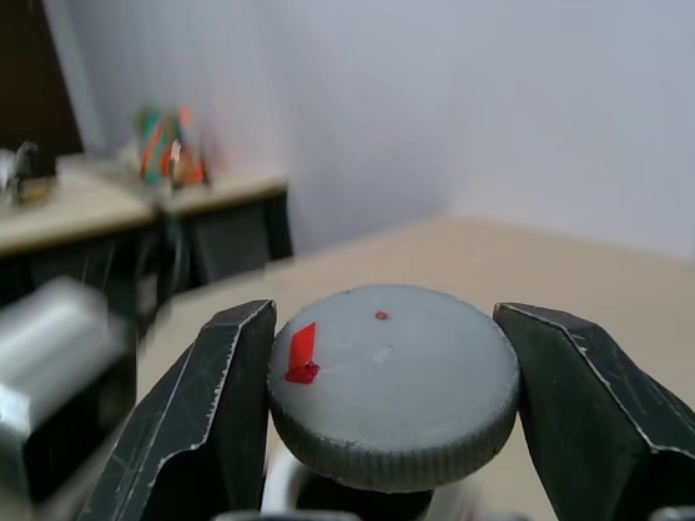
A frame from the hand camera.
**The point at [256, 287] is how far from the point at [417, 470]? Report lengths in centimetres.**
I get 63.9 cm.

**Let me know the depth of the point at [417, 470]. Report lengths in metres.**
0.073 m, roughly.

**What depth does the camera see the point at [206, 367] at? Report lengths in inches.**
2.8 in.

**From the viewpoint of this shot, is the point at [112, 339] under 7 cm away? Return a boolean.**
false

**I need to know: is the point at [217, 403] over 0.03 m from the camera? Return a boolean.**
true

